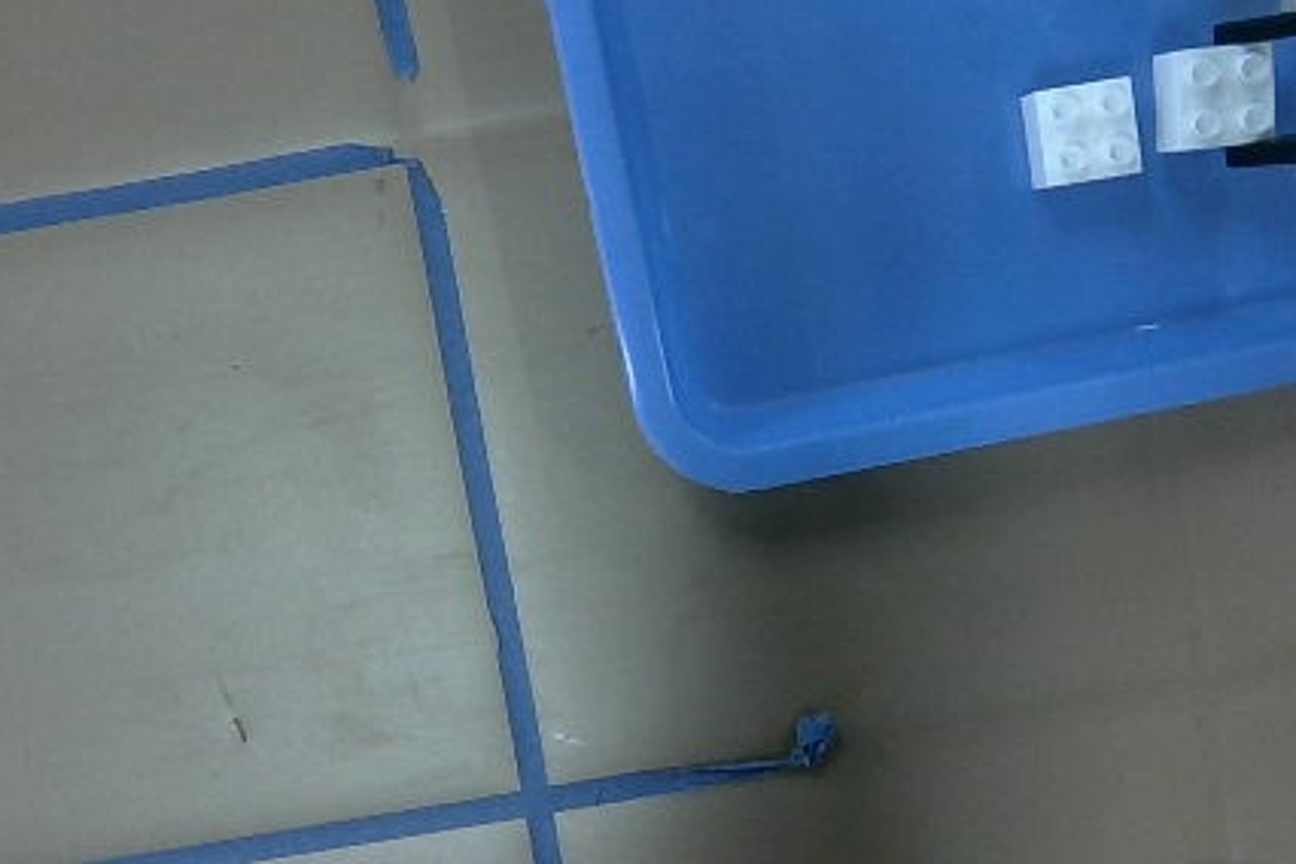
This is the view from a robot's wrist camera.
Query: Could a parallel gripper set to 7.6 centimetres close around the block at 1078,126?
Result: yes
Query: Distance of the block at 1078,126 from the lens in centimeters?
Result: Roughly 46.8 centimetres from the viewpoint.
